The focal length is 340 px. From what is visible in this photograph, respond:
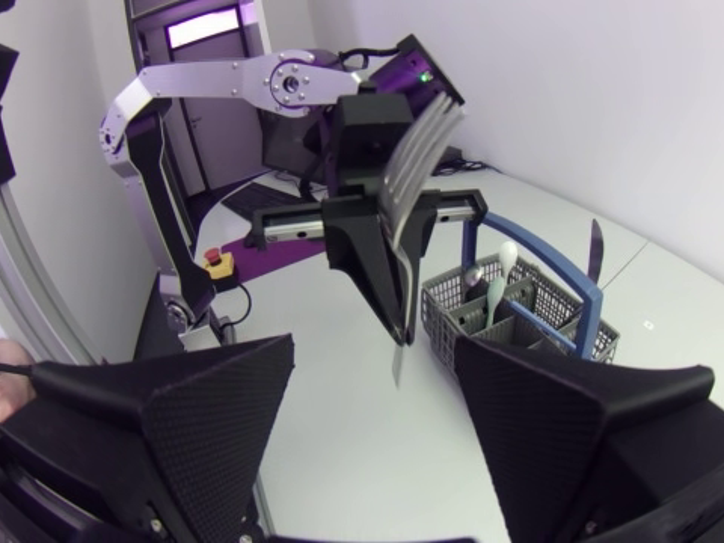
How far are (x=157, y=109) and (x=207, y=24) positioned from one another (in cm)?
447.6

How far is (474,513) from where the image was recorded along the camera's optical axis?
0.931 ft

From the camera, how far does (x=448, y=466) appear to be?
0.340 meters

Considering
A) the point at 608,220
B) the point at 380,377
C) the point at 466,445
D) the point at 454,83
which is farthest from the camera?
the point at 454,83

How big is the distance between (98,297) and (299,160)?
144.1 centimetres

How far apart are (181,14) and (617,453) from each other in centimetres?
484.4

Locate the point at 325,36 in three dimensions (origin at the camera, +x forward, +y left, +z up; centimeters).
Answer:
(206.1, 29.0, 169.5)

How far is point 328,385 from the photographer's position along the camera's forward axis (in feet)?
1.571

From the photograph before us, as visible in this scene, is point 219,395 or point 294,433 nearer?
point 219,395

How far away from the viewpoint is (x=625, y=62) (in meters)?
0.463

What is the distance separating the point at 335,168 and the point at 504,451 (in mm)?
183

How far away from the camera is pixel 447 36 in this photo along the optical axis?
0.975 metres

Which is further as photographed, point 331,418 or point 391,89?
point 331,418

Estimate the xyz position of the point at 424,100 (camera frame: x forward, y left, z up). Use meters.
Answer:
(0.231, -0.046, 0.128)

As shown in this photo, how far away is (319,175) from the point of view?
40.92 inches

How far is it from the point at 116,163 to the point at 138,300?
2.131 metres

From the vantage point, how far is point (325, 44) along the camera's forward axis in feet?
6.930

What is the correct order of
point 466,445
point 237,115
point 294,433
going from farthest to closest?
point 237,115 → point 294,433 → point 466,445

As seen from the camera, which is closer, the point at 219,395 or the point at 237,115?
the point at 219,395

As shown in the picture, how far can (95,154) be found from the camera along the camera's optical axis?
175.6cm

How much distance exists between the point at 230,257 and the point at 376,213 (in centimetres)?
62.1

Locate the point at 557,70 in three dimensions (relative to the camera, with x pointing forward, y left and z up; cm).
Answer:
(65.1, -48.9, 50.4)

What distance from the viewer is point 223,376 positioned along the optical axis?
0.067 m
